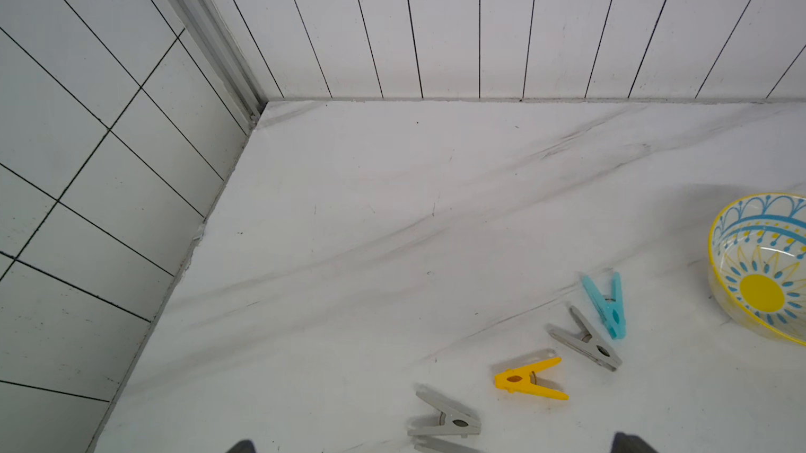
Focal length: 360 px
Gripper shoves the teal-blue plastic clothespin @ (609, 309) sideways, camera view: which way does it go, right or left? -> right
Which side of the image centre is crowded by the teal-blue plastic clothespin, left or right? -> right
